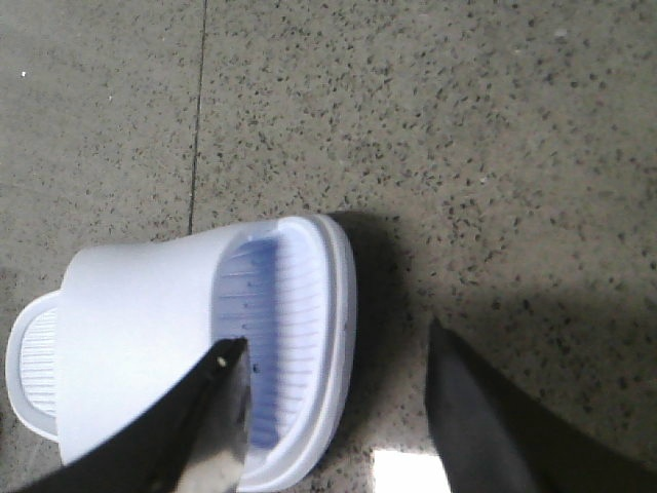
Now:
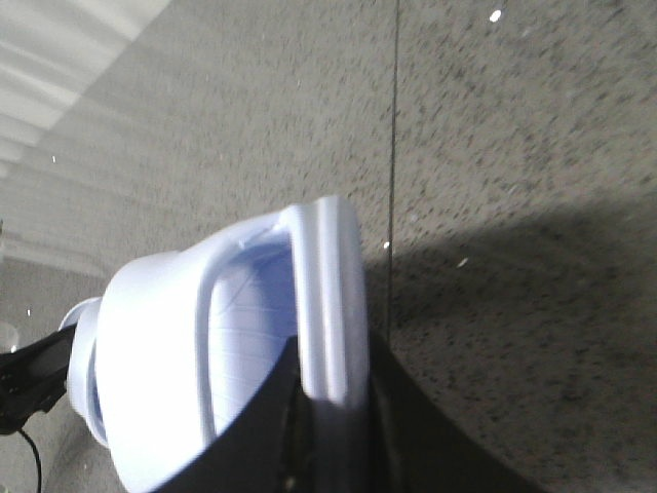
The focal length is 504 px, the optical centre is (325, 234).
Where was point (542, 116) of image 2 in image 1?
[316, 185]
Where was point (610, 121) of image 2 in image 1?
[368, 201]
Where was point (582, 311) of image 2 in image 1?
hidden
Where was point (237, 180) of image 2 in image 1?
[47, 205]
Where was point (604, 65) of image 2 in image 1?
[367, 139]
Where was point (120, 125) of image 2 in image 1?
out of view
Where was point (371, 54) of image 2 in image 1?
[176, 82]
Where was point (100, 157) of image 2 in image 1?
out of view
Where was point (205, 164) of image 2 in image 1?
[17, 180]
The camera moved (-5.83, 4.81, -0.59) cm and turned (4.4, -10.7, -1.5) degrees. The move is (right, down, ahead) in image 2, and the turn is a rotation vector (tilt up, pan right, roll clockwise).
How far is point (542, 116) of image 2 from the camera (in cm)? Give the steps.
In image 1: (316, 185)
Lens distortion: small
Without the rotation = (316, 185) rotated by (-4.4, 10.7, 1.5) degrees = (412, 225)
Disparity in x = 412 - 542 = -130 px
Pixels from centre = 412 - 325 = 87 px
Depth = (focal length * move right - pixels from centre * move ahead) / disparity = (504 * (-5.83) - 87 * (-0.59)) / (-130) = (-2938.32 - (-51.33)) / (-130) = -2886.99 / (-130) = 22.2 cm
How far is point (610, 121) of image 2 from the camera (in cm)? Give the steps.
In image 1: (368, 201)
Lens distortion: small
Without the rotation = (368, 201) rotated by (-4.4, 10.7, 1.5) degrees = (466, 242)
Disparity in x = 466 - 610 = -144 px
Pixels from centre = 466 - 325 = 141 px
Depth = (focal length * move right - pixels from centre * move ahead) / disparity = (504 * (-5.83) - 141 * (-0.59)) / (-144) = (-2938.32 - (-83.19)) / (-144) = -2855.13 / (-144) = 19.8 cm
